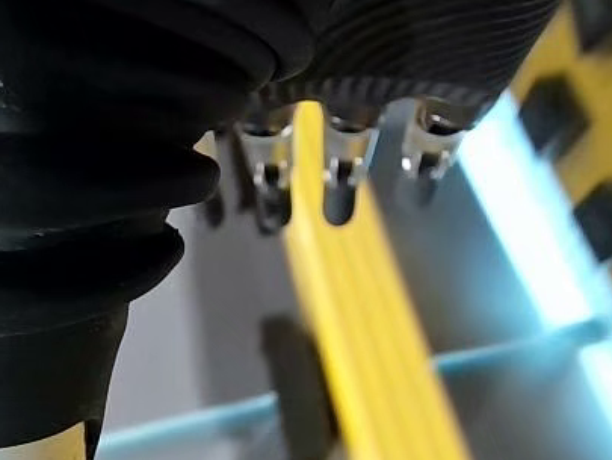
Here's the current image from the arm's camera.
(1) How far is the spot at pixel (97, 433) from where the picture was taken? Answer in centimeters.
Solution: about 7.6cm
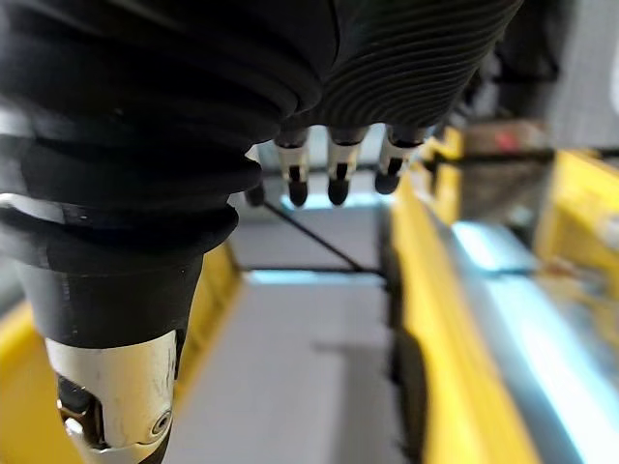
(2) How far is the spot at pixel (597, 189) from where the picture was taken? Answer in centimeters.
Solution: about 69.2cm
